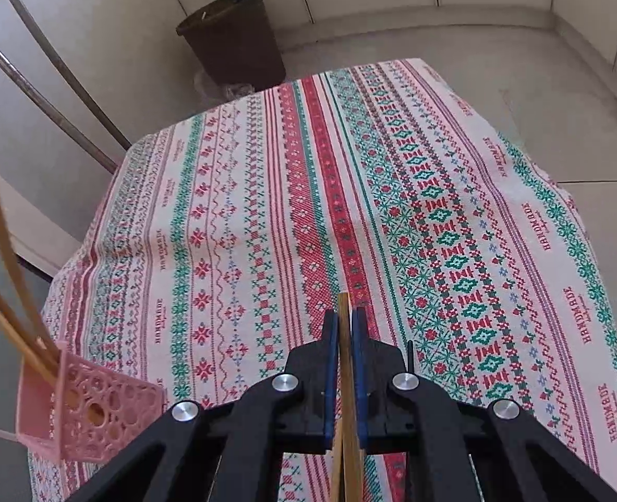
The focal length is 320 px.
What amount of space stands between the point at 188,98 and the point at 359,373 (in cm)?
101.3

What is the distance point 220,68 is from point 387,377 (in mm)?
880

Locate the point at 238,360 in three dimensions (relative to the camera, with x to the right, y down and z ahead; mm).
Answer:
(-50, 76, 214)

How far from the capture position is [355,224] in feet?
0.728

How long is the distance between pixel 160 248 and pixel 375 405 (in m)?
0.272

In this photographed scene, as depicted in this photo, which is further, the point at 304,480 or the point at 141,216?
the point at 141,216

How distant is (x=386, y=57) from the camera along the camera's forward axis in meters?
0.770

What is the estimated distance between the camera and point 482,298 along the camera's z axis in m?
0.179

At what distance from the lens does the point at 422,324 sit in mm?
186

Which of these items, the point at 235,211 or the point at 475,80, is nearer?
the point at 235,211

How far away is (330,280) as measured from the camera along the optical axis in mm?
218

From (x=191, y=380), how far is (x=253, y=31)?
31.36 inches

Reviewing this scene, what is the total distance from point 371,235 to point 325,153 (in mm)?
96

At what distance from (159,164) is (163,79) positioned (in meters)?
0.599

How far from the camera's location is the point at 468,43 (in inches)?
27.93

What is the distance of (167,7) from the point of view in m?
0.720

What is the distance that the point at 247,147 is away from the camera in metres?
0.312

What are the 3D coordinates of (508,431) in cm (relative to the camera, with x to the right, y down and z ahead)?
(4.4, 4.2, 5.5)

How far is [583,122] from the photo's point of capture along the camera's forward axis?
0.476m

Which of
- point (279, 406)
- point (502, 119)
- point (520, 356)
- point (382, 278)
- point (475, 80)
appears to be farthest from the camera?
point (475, 80)

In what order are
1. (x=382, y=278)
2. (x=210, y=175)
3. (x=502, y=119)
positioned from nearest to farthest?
1. (x=382, y=278)
2. (x=210, y=175)
3. (x=502, y=119)

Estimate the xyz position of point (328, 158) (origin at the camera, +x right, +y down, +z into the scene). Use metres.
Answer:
(0.016, -0.078, 0.266)

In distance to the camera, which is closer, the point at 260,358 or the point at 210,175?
the point at 260,358
